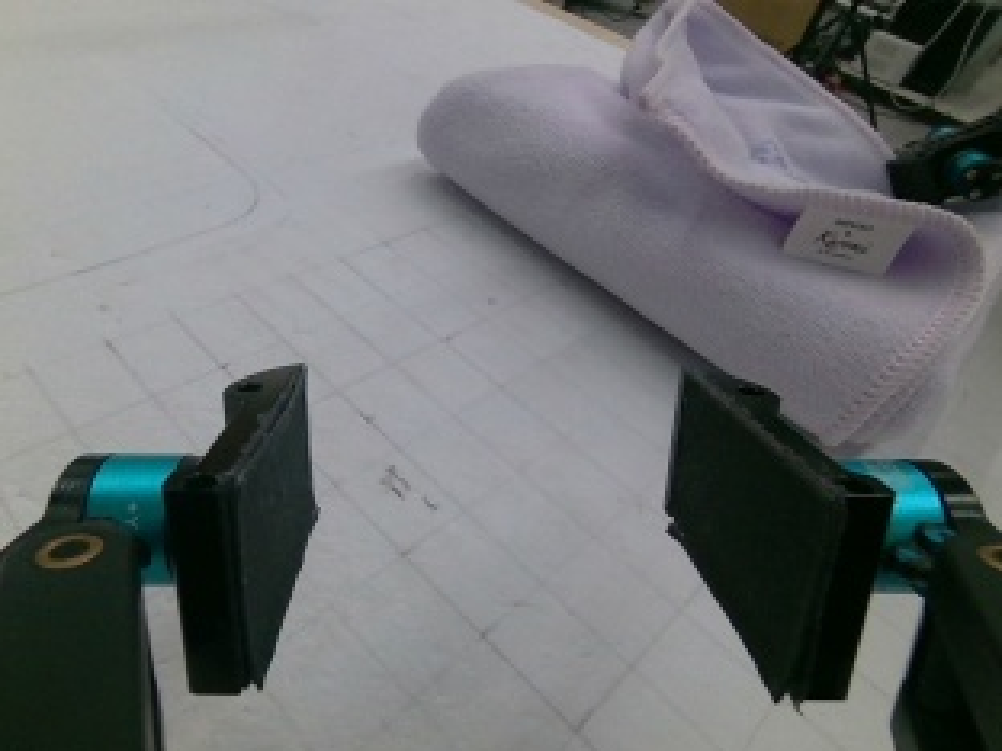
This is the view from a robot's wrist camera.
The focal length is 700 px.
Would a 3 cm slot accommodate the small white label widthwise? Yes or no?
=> yes
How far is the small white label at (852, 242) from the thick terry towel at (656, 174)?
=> 5.9 cm
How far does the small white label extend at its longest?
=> 2.8 cm
